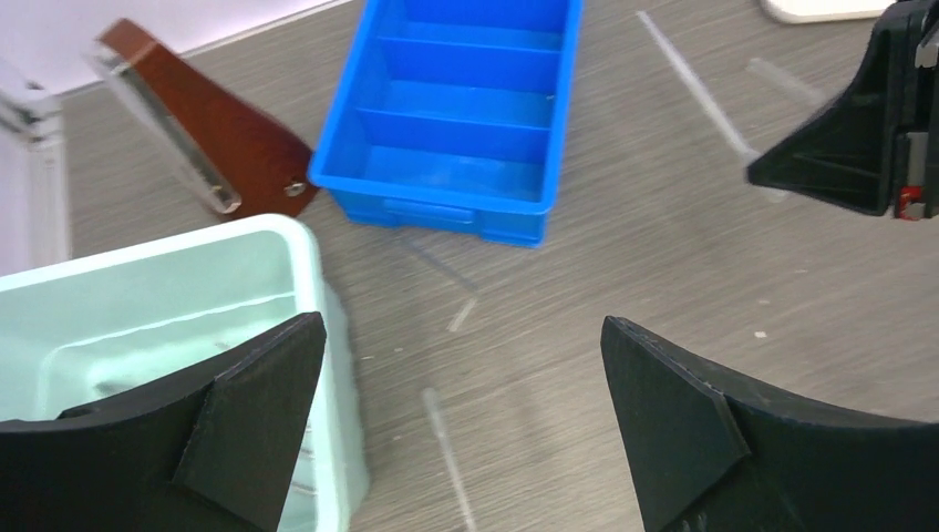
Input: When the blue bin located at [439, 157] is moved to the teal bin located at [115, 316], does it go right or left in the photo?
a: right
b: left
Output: b
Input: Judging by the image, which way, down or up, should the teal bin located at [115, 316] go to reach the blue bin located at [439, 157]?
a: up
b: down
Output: a
